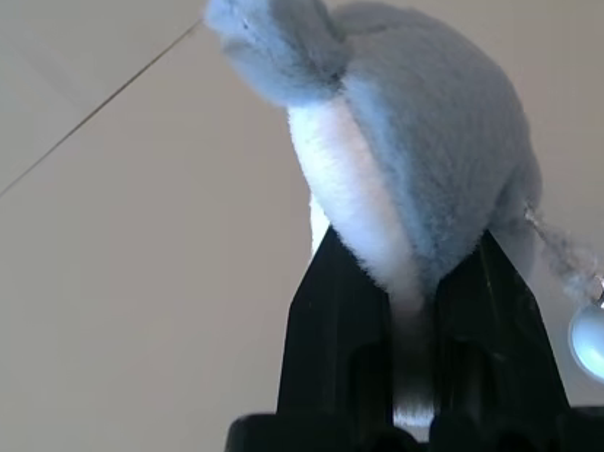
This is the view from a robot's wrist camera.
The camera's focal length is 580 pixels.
Operator: Farther one, point (342, 299) or point (292, 427)? Tell me briefly.
Robot: Point (342, 299) lies farther out.
Operator: Farther one, point (555, 223) or point (343, 50)? Tell me briefly.
Robot: Point (555, 223) lies farther out.
Operator: I'd like to know the distance between point (469, 98) and point (292, 427). Answer in inches. Tell me briefly.
Robot: roughly 2.4 in
Operator: Checking: how far is point (359, 308) from my camera right now, in inches? Tell me briefly.
Robot: Somewhere near 3.4 in.
Operator: If you measured straight from point (555, 223) to point (342, 299) with a ruler, what would you get, in inches? Tell me briefly.
Robot: That's roughly 5.2 in.
Operator: From the viewpoint of this shot, is point (445, 334) under 7 in away? Write 1 for yes and 0 for no.
Robot: 1
Operator: How far is point (469, 98) from where the picture was taken, in inches? Tell me briefly.
Robot: 3.8 in or so.
